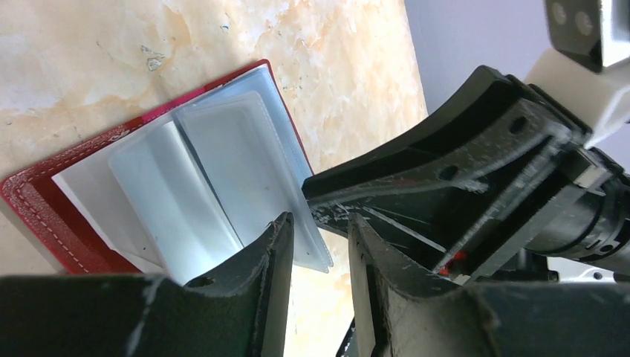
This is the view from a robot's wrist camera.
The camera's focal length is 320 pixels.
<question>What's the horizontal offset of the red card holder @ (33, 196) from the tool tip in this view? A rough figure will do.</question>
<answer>11cm to the left</answer>
